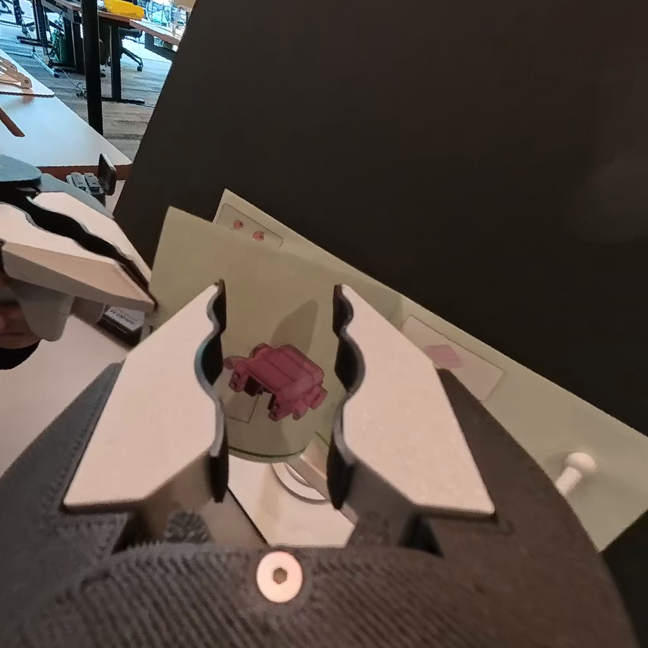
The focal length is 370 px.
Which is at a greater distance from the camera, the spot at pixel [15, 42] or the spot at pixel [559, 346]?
spot at pixel [15, 42]
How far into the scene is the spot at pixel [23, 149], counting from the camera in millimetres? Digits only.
643
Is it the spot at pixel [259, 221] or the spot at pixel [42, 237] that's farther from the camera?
spot at pixel [259, 221]
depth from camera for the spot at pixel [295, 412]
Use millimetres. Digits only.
174
